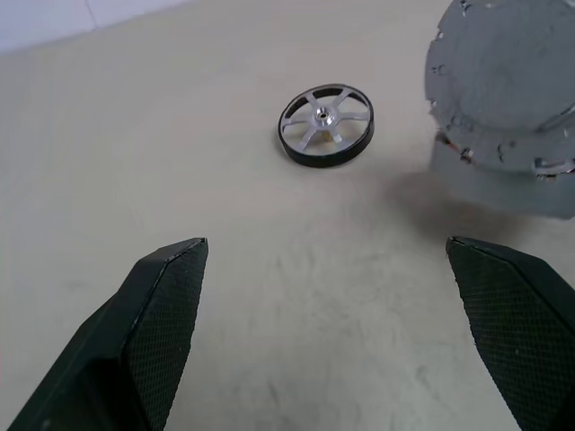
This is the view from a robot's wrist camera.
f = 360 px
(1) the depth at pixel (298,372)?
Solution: 16.7 cm.
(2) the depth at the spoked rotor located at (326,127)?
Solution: 26.9 cm.
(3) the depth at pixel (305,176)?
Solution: 26.2 cm.
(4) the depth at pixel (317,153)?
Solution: 26.9 cm.
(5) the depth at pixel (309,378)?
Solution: 16.4 cm.
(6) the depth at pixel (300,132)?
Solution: 28.3 cm.
